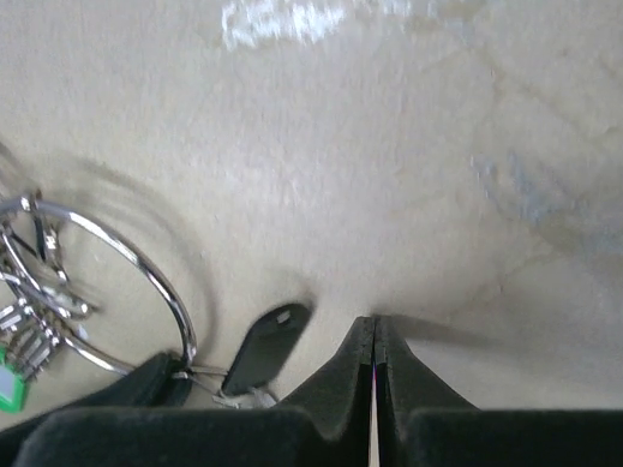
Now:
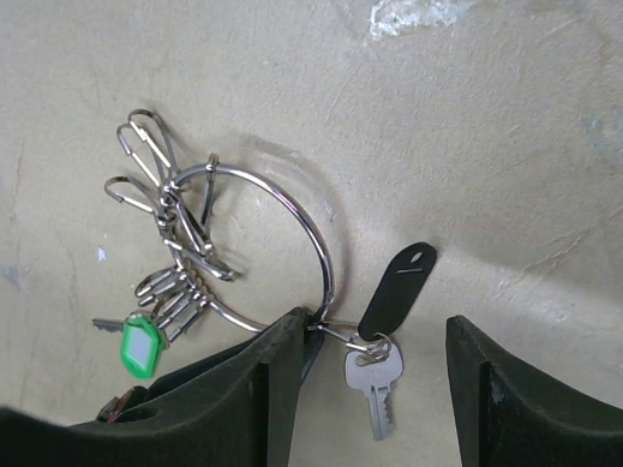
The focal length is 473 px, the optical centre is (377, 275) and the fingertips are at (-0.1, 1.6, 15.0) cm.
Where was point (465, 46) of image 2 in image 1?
[337, 66]
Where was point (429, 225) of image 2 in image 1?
[308, 269]
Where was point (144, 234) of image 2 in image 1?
out of view
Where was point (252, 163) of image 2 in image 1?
[96, 193]
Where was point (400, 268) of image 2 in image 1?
[265, 329]
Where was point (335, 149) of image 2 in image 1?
[196, 177]
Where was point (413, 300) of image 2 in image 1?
[287, 355]
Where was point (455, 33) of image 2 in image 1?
[324, 50]
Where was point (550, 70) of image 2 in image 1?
[437, 103]
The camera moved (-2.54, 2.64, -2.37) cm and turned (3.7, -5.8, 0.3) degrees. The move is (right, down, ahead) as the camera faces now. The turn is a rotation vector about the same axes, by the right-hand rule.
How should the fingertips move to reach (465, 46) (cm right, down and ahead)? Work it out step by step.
Match in image 1: (337, 66)
Lens distortion: small
Corrected for the turn = (337, 66) rotated by (-3.7, 5.8, -0.3) degrees = (384, 102)
Disparity in x = 384 − 465 = -81 px
Pixels from centre = 384 − 377 = 7 px
Depth = (focal length × move right − pixels from centre × move ahead) / disparity = (473 × (-2.54) − 7 × (-2.37)) / (-81) = (-1201.42 − (-16.59)) / (-81) = -1184.83 / (-81) = 14.6 cm
Right of the camera = (x − centre x) × depth / focal length = (465 − 377) × 14.6 / 473 = 2.7 cm
Down from the camera = (y − centre y) × depth / focal length = (46 − 275) × 14.6 / 473 = -7.1 cm
Offset = (right, down, depth) − fingertips = (2.7, -7.1, 14.6) − (-0.1, 1.6, 15.0) = (2.8, -8.7, -0.4) cm
Between the fingers? no
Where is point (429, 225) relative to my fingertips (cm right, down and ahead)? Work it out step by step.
Match in image 1: (308, 269)
Lens distortion: small
Corrected for the turn = (308, 269) rotated by (-3.7, 5.8, -0.3) degrees = (356, 300)
Disparity in y = 300 − 225 = 75 px
Pixels from centre = 300 − 275 = 25 px
Depth = (focal length × move down − pixels from centre × move ahead) / disparity = (473 × 2.64 − 25 × (-2.37)) / 75 = (1248.72 − (-59.25)) / 75 = 1307.97 / 75 = 17.4 cm
Right of the camera = (x − centre x) × depth / focal length = (429 − 377) × 17.4 / 473 = 1.9 cm
Down from the camera = (y − centre y) × depth / focal length = (225 − 275) × 17.4 / 473 = -1.8 cm
Offset = (right, down, depth) − fingertips = (1.9, -1.8, 17.4) − (-0.1, 1.6, 15.0) = (2.0, -3.4, 2.4) cm
Between the fingers? no
